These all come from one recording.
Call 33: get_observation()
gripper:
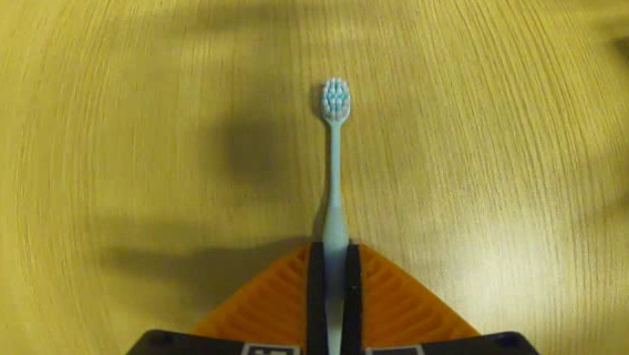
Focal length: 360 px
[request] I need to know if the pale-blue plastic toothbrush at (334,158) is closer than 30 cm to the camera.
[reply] Yes.
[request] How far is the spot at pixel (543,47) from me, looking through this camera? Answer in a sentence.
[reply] It's 15.9 cm away.
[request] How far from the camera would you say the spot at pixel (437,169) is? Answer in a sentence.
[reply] It's roughly 15.5 cm from the lens.
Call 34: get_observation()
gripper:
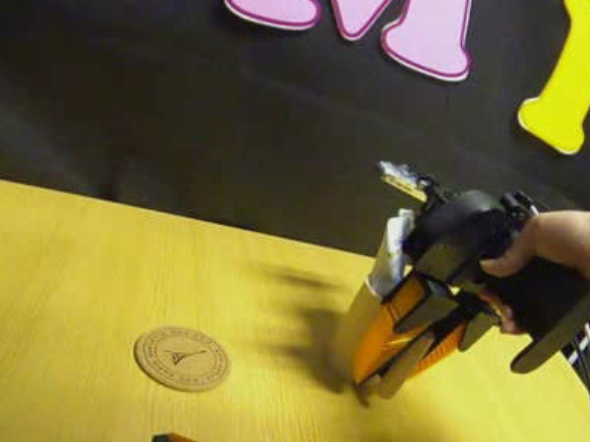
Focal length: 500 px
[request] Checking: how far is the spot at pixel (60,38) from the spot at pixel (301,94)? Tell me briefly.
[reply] About 30.9 cm apart.
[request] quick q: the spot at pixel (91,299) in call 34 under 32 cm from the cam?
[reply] No.
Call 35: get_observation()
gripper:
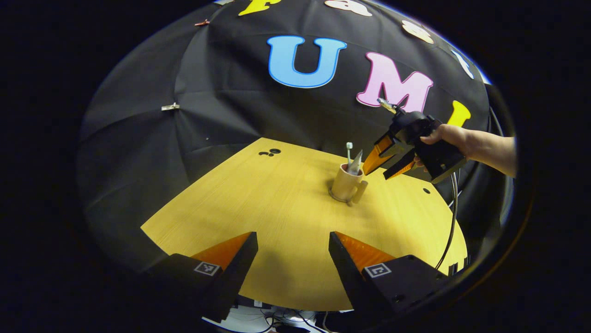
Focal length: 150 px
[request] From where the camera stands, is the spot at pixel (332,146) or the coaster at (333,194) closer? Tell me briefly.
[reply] The coaster at (333,194).
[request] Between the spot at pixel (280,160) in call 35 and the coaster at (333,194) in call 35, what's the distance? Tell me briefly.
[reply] Best guess: 27.0 cm.
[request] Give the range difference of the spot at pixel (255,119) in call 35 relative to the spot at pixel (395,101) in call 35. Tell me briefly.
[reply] 19.6 cm, approximately.
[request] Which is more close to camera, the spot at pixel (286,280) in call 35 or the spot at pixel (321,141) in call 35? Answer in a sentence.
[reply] The spot at pixel (286,280) in call 35 is closer to the camera.
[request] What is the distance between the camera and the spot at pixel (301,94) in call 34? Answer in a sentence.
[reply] The depth is 61.7 cm.
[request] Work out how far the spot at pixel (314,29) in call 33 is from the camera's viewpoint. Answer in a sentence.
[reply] It's roughly 16.9 cm from the lens.
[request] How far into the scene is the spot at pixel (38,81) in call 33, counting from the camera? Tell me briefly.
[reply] 17.3 cm.
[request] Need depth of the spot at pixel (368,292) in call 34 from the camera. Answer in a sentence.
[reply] That's 44.9 cm.
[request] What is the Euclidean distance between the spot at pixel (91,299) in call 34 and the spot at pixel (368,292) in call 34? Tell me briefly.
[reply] Around 26.6 cm.
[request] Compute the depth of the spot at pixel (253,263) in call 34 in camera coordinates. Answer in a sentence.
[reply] The spot at pixel (253,263) in call 34 sits about 63.6 cm away.
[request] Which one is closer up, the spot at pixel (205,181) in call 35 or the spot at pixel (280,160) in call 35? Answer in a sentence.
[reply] The spot at pixel (205,181) in call 35 is the nearer one.
